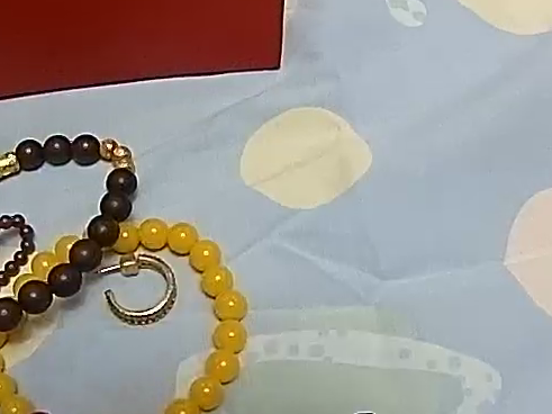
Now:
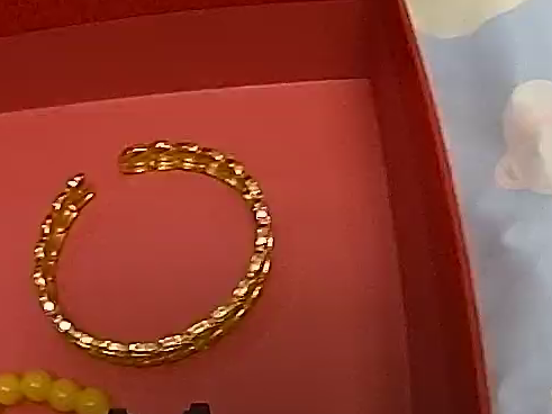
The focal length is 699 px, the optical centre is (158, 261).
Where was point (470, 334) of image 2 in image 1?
out of view
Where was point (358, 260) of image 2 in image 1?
out of view
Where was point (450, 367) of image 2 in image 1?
out of view
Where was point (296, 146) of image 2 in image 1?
out of view
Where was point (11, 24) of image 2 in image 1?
out of view
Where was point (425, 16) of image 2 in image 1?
out of view
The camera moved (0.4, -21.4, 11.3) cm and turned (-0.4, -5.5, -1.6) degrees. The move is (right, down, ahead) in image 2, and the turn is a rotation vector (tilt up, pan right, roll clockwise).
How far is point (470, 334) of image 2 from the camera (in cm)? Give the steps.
In image 1: out of view, so can't triangulate
Depth: about 9.9 cm
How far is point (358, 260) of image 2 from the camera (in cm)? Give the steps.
In image 1: out of view, so can't triangulate
Depth: about 16.0 cm
